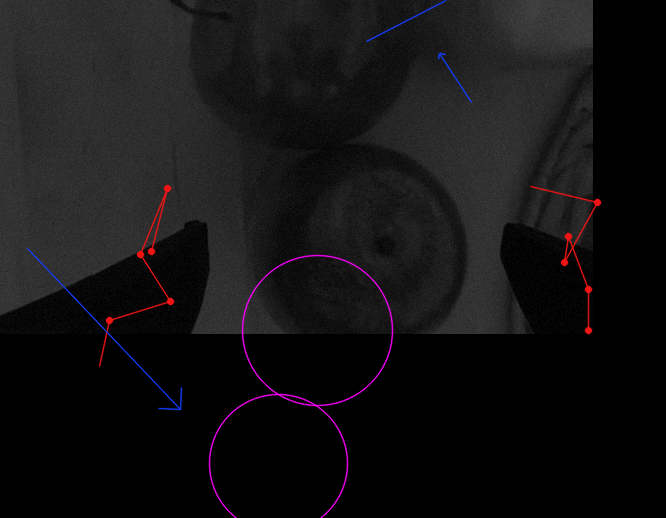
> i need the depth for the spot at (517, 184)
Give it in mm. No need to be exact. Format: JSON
{"result_mm": 199}
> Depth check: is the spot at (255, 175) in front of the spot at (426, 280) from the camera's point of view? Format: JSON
{"result": false}
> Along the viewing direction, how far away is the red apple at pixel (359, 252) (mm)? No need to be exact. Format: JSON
{"result_mm": 123}
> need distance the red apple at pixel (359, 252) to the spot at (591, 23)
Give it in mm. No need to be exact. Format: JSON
{"result_mm": 104}
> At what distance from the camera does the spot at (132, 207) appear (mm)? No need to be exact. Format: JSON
{"result_mm": 185}
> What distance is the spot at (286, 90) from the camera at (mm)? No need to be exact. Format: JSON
{"result_mm": 119}
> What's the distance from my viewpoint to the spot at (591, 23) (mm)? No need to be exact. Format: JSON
{"result_mm": 125}
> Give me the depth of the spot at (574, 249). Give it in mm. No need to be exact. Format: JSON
{"result_mm": 84}
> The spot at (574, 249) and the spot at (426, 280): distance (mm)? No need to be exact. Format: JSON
{"result_mm": 51}
